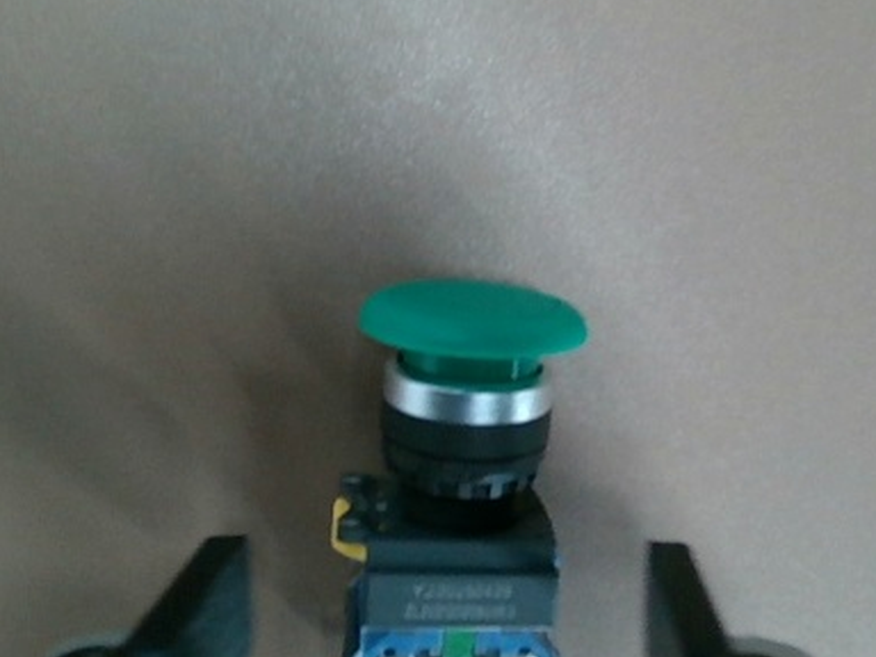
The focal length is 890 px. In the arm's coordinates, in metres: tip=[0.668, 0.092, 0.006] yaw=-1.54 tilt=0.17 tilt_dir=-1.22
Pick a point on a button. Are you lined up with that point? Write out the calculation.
Button: pixel (457, 509)
Spot straight below the gripper: (453, 580)
Gap right in the picture ~ 0.000 m
Gap up in the picture ~ 0.019 m
Picture right, in the arm's axes = (cos(yaw), sin(yaw)) = (cos(-1.54), sin(-1.54)) = (0.031, -1.000)
Picture up, in the arm's axes = (-sin(yaw), cos(yaw)) = (1.000, 0.031)
Move = gap right * picture right + gap up * picture up = 0.000 * (0.031, -1.000) + 0.019 * (1.000, 0.031) = (0.019, 0.001) m
Target = tip + move = (0.668, 0.092) + (0.019, 0.001) = (0.687, 0.093) m
Distance to move = sqrt(0.019**2 + 0.001**2) = 0.019 m
Lined up (within 0.02 m)? 0.019 < 0.02, so yes
